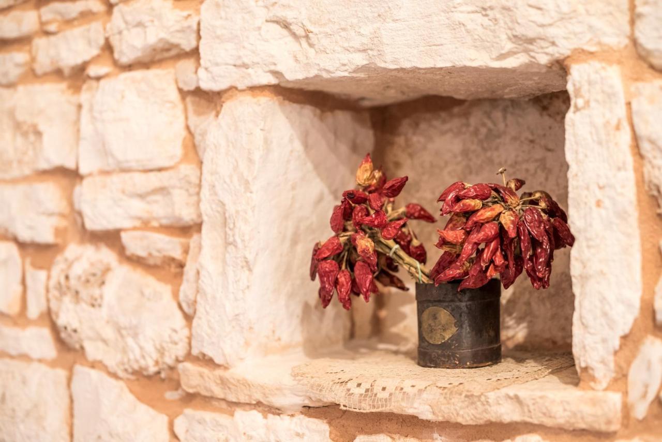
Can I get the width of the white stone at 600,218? 0.07 m
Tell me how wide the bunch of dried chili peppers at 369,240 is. 0.14 m
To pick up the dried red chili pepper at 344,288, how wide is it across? 0.02 m
